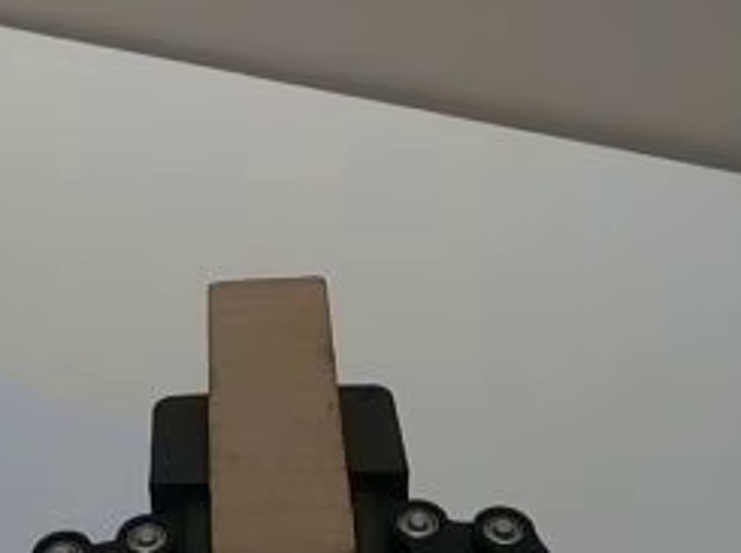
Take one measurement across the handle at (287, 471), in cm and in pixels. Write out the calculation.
Real span: about 1.8 cm
Edges: (206, 476), (351, 468)
Span in pixels = sqrt((351 - 206)^2 + (476 - 468)^2) = 145 px
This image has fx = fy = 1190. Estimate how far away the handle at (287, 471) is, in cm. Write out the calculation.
Depth = focal length * real span / span in pixels = 1190 * 1.8 / 145 = 14.8 cm
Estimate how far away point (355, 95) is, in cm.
48.1
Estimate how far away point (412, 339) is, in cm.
35.1
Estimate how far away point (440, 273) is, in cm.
37.5
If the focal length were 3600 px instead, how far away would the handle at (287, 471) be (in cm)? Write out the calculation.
Depth = focal length * real span / span in pixels = 3600 * 1.8 / 145 = 44.7 cm
